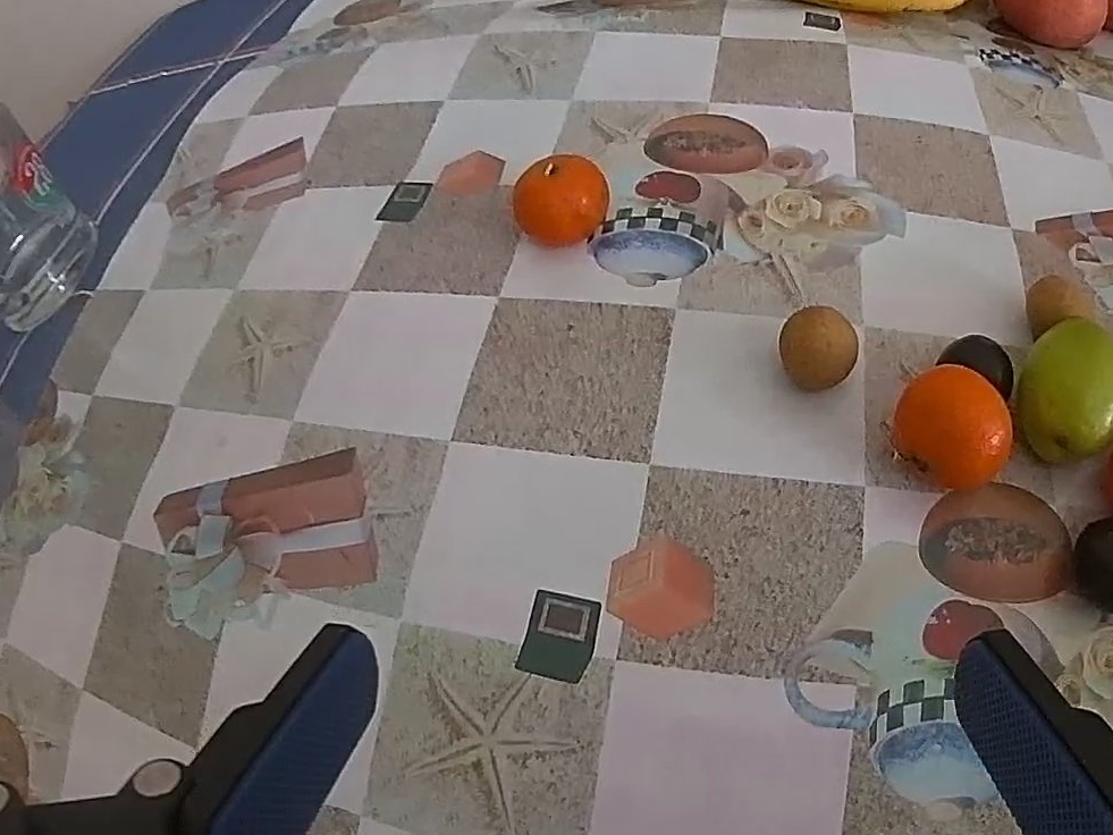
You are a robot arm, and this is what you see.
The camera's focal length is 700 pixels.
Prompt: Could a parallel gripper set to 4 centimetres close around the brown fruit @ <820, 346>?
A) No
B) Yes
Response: B

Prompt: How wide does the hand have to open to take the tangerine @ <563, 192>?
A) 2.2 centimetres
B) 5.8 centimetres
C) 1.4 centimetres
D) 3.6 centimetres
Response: D

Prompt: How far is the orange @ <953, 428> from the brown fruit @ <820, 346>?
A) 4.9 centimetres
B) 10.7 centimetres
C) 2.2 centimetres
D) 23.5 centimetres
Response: A

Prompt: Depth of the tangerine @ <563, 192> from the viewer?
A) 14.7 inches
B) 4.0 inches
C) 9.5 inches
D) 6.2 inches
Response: C

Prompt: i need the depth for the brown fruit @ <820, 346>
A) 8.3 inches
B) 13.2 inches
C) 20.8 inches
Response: A

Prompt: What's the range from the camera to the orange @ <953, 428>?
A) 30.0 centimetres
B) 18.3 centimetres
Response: B

